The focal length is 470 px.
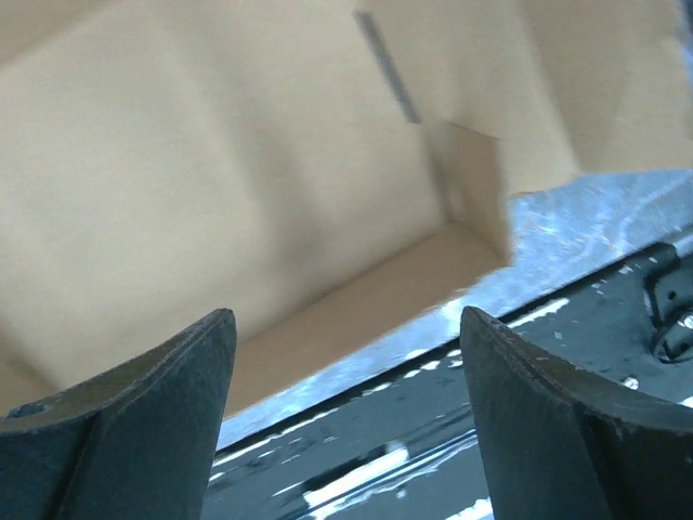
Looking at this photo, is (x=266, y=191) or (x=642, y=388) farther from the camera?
(x=642, y=388)

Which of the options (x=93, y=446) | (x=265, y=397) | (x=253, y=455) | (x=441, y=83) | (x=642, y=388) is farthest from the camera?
(x=642, y=388)

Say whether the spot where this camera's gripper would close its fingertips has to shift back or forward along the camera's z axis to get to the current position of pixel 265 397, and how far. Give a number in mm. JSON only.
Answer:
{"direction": "forward", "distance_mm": 78}

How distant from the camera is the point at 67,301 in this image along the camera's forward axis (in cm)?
25.1

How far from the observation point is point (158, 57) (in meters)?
0.23

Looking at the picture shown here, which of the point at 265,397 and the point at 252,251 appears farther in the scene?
the point at 252,251

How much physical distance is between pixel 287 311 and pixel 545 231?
0.16 m

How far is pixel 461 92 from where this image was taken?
25.1 cm

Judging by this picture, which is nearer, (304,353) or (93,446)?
(93,446)

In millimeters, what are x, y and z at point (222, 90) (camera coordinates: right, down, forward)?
(-62, -85, 235)

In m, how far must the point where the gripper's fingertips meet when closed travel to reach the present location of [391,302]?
0.10

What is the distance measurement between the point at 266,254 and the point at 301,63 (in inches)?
3.97

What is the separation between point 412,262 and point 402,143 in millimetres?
65

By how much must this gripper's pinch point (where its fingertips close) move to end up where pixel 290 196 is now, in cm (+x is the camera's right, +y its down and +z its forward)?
(-3.0, -5.3, 10.3)

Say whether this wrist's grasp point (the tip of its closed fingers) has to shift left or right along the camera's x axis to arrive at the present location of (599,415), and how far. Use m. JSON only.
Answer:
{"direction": "right", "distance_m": 0.037}

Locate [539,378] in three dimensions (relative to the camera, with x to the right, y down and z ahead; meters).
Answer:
(0.037, 0.023, 0.088)

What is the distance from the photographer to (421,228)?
0.875ft

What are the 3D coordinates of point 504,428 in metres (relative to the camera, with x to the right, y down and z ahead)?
(0.035, 0.038, 0.104)

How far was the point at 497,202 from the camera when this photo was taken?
0.23 m

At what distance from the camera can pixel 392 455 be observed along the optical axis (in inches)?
11.85

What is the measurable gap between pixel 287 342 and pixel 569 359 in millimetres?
184

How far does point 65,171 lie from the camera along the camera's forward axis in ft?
0.77

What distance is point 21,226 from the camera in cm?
23.9

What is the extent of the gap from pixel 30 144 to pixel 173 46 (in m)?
0.09

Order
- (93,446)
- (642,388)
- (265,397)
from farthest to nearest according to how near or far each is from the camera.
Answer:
(642,388)
(265,397)
(93,446)

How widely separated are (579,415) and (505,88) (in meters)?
0.22

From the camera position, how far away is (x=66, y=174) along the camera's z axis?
235 millimetres
